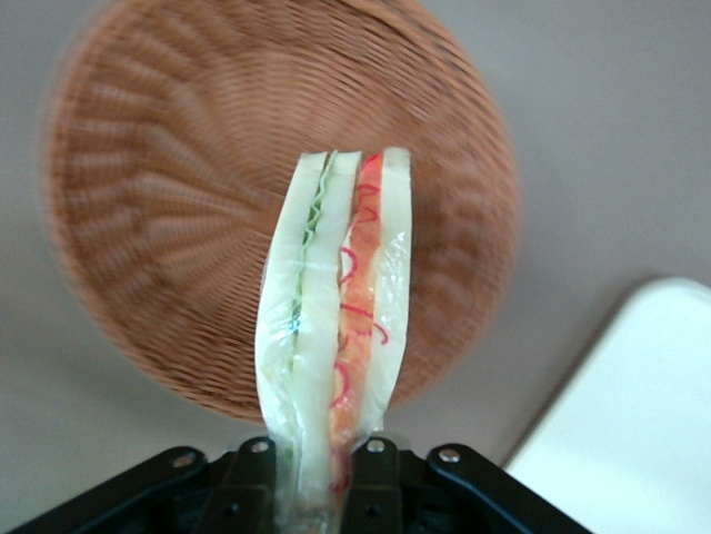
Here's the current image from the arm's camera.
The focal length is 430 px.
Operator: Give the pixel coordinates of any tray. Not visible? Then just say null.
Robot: x=634, y=423
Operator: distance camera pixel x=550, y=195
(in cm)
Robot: 29.5 centimetres.
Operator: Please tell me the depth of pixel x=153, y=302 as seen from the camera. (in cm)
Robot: 32.1 centimetres.
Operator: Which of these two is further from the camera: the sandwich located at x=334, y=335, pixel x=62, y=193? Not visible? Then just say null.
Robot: Pixel x=62, y=193.
